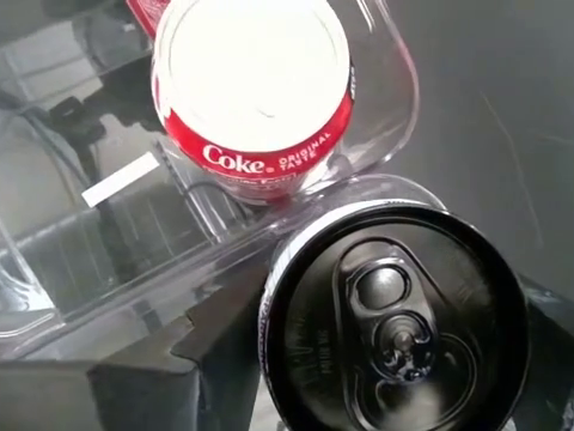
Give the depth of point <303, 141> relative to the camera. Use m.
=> Its depth is about 0.113 metres.
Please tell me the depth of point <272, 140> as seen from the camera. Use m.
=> The camera is 0.112 metres from point <272, 140>.
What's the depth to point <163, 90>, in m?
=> 0.114 metres from the camera.
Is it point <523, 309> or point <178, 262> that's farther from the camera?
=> Point <178, 262> lies farther out.
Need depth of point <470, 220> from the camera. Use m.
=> Roughly 0.240 metres.
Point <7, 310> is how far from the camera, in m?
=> 0.229 metres from the camera.
